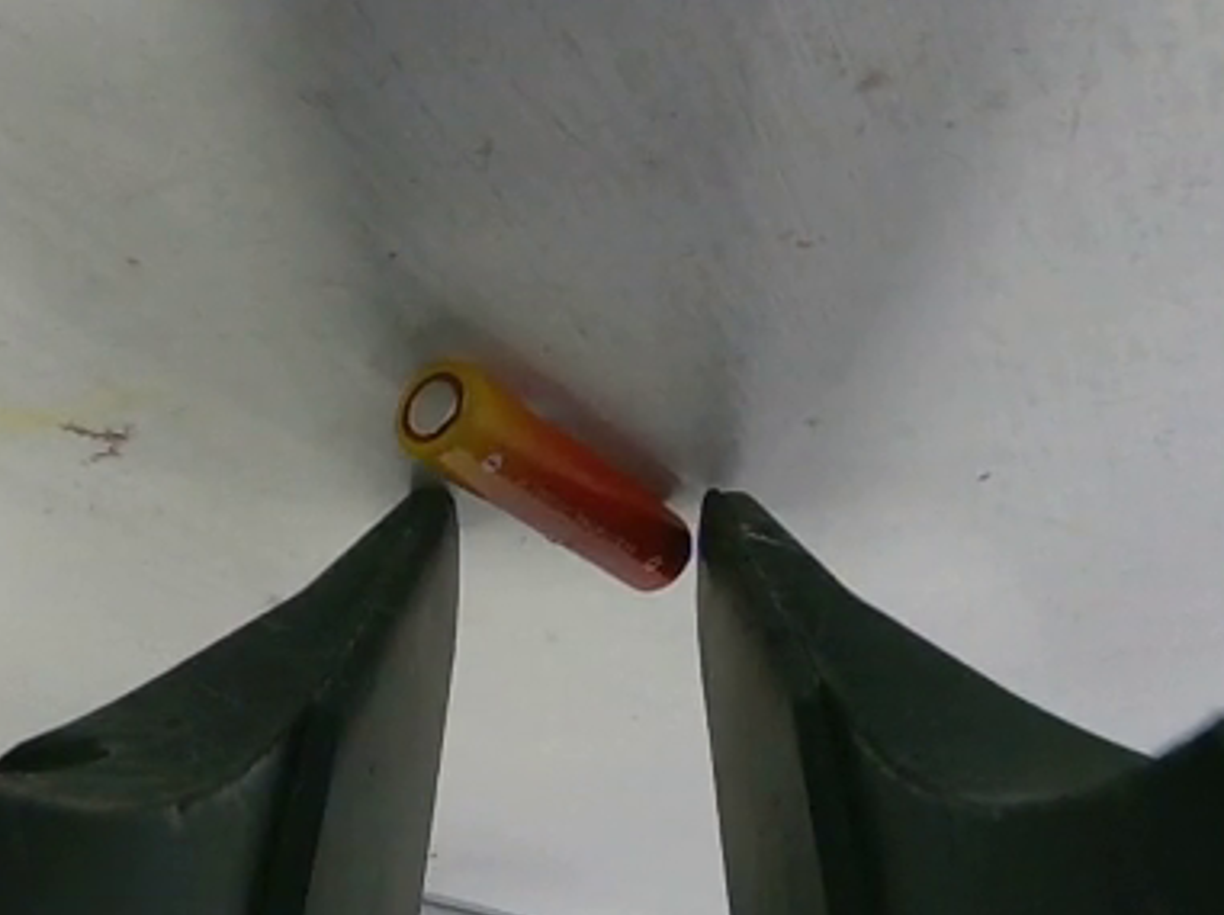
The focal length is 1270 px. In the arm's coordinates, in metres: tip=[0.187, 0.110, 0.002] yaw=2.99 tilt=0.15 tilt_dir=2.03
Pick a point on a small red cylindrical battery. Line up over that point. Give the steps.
Small red cylindrical battery: at (464, 422)
Going straight down, the gripper lands at: (572, 511)
Offset right in the image ~ -0.011 m
Offset up in the image ~ 0.031 m
Image right, in the arm's axes = (cos(yaw), sin(yaw)) = (cos(2.99), sin(2.99)) = (-0.989, 0.151)
Image up, in the arm's axes = (-sin(yaw), cos(yaw)) = (-0.151, -0.989)
Move = offset right * image right + offset up * image up = -0.011 * (-0.989, 0.151) + 0.031 * (-0.151, -0.989) = (0.006, -0.032) m
Goal = tip + move = (0.187, 0.110) + (0.006, -0.032) = (0.193, 0.078) m
Length of the move = sqrt(0.006**2 + (-0.032)**2) = 0.033 m
Lined up to begin with (within 0.02 m)? 0.033 >= 0.02, so no
